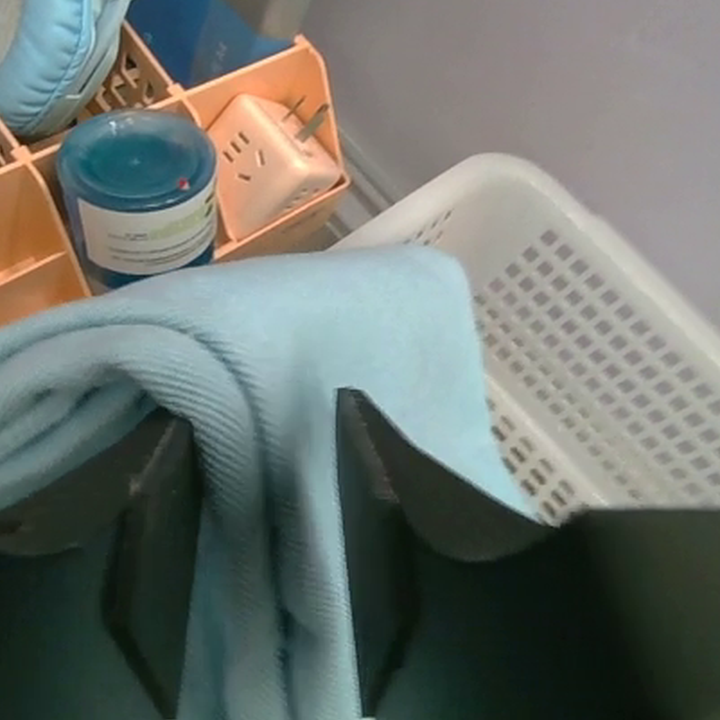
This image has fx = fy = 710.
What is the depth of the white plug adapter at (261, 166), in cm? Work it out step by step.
Physical span ≈ 6.4 cm
Opposite edges: (225, 107), (292, 215)
Span in the image = √((292 − 225)² + (215 − 107)²) = 127 px
Distance = focal length × physical span / span in the image = 710 × 6.4 / 127 = 35.8 cm
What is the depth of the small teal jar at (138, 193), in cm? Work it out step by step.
Physical span ≈ 6.2 cm
Opposite edges: (67, 211), (215, 174)
Span in the image = √((215 − 67)² + (211 − 174)²) = 153 px
Distance = focal length × physical span / span in the image = 710 × 6.2 / 153 = 28.8 cm
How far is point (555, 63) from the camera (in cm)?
36.9
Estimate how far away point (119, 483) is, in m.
0.09
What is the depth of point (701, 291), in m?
0.37
